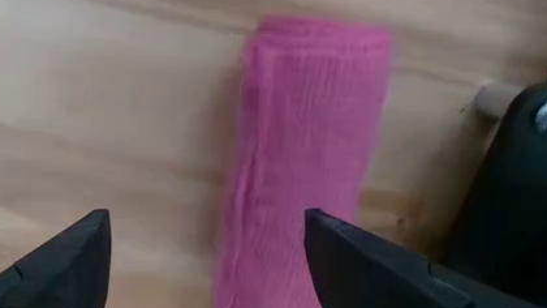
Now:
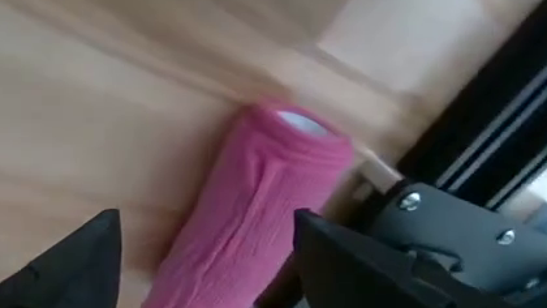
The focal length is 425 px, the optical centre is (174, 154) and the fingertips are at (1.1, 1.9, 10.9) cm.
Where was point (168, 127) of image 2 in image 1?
[191, 70]
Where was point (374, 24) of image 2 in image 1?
out of view
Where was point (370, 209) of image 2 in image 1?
[494, 149]
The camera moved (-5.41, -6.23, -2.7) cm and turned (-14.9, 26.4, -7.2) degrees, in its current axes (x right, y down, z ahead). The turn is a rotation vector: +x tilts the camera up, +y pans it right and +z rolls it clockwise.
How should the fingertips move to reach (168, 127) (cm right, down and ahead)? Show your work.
In image 1: (191, 70)
Lens distortion: small
Without the rotation = (191, 70) rotated by (14.9, -26.4, 7.2) degrees = (-4, -81)
Parallax in y = -81 - 127 = -208 px
Pixels from centre = -81 - 154 = -235 px
Depth = (focal length * move down - pixels from centre * move ahead) / parallax = (425 * (-6.23) - (-235) * (-2.7)) / (-208) = (-2647.75 - 634.5) / (-208) = -3282.25 / (-208) = 15.8 cm
Right of the camera = (x - centre x) * depth / focal length = (168 - 174) * 15.8 / 425 = -0.2 cm
Down from the camera = (y - centre y) * depth / focal length = (127 - 154) * 15.8 / 425 = -1.0 cm
From the fingertips = (right, down, depth) - fingertips = (-0.2, -1.0, 15.8) - (1.1, 1.9, 10.9) = (-1.3, -2.9, 4.9) cm
Is that point where the fingertips would close? no
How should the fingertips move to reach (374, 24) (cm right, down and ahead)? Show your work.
In image 1: out of view, so can't triangulate
Depth ≈ 16.7 cm
Right of the camera = (x - centre x) * depth / focal length = (374 - 174) * 16.7 / 425 = 7.9 cm
Down from the camera = (y - centre y) * depth / focal length = (24 - 154) * 16.7 / 425 = -5.1 cm
From the fingertips = (right, down, depth) - fingertips = (7.9, -5.1, 16.7) - (1.1, 1.9, 10.9) = (6.8, -7.0, 5.8) cm
Is that point where the fingertips would close? no
